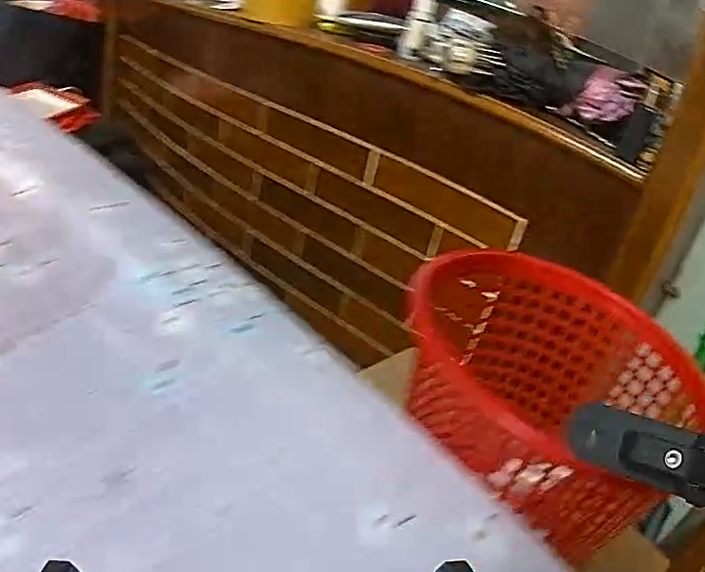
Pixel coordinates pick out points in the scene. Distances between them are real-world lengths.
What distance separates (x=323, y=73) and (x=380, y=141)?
12.3 centimetres

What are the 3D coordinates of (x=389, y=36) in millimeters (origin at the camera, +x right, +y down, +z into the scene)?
(57, -334, 755)

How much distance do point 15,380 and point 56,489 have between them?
0.07 metres

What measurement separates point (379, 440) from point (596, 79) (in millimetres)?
525

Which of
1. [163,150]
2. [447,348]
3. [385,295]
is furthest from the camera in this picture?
[163,150]

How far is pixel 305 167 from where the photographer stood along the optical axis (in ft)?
2.74

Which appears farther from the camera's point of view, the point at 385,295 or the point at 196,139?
the point at 196,139

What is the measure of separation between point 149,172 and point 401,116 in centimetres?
65.6

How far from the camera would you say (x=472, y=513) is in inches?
10.02

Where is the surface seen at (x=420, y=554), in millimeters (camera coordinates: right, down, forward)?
(30, 108, 228)

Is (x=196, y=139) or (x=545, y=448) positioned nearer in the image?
(x=545, y=448)

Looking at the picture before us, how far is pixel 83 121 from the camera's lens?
3.632 ft

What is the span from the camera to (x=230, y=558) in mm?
209

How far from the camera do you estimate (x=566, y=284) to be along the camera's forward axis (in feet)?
1.36

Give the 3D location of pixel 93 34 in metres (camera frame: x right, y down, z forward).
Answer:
(-0.563, -0.614, 1.226)

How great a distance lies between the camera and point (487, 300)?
415mm

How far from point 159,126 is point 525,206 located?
2.442 ft

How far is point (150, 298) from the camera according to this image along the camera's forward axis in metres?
0.33

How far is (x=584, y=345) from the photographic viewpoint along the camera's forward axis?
42.4 cm

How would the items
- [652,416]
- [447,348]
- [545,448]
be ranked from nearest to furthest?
[545,448], [447,348], [652,416]

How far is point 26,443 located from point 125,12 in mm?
1174

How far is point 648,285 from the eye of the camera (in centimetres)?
58.3

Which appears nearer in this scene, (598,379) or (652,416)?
(652,416)
